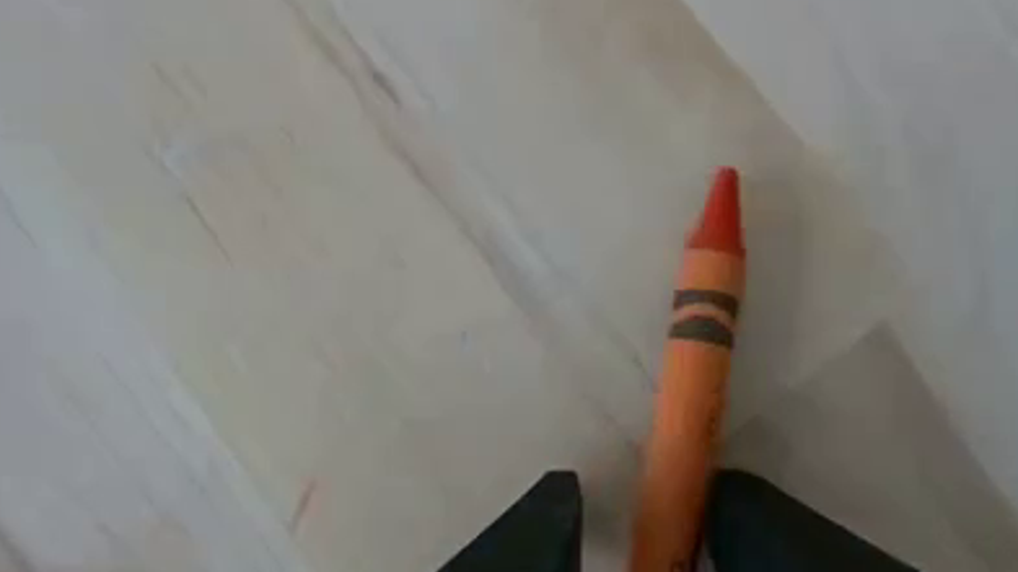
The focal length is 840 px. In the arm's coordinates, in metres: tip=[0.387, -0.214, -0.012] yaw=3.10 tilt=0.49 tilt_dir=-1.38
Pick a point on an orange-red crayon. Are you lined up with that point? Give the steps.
Orange-red crayon: pixel (677, 389)
Where the gripper would land: (663, 515)
Gap right in the image: about 0.002 m
Gap up in the image: about 0.015 m
Image right, in the arm's axes = (cos(yaw), sin(yaw)) = (cos(3.10), sin(3.10)) = (-0.999, 0.042)
Image up, in the arm's axes = (-sin(yaw), cos(yaw)) = (-0.042, -0.999)
Move = gap right * image right + gap up * image up = 0.002 * (-0.999, 0.042) + 0.015 * (-0.042, -0.999) = (-0.003, -0.015) m
Goal = tip + move = (0.387, -0.214) + (-0.003, -0.015) = (0.384, -0.229) m
Length of the move = sqrt((-0.003)^2 + (-0.015)^2) = 0.015 m
Lined up (within 0.02 m)? 0.015 < 0.02, so yes
